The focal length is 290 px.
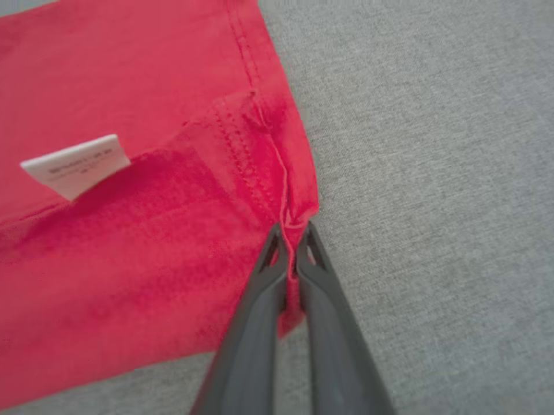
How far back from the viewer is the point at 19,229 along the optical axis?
0.400 feet

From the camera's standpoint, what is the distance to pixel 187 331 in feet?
0.353

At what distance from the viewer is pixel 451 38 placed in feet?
0.486

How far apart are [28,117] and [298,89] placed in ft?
0.455

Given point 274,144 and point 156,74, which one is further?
point 156,74

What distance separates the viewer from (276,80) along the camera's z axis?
13.7 centimetres

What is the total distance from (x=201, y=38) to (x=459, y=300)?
174 mm

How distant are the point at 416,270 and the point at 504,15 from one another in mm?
159

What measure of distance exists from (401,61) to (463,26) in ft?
0.154

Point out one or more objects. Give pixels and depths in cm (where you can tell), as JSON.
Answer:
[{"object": "white label", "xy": [77, 166]}, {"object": "garment", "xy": [86, 241], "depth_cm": 12.0}]

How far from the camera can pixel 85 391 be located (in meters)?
0.105

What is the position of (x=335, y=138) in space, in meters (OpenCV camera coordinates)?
(0.027, -0.032, 0.131)

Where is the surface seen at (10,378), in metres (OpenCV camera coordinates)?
(-0.104, 0.067, 0.108)

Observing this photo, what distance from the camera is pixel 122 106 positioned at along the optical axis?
14.2 cm

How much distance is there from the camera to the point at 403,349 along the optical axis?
0.335 ft

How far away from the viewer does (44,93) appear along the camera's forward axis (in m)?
0.149

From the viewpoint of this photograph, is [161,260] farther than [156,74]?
No
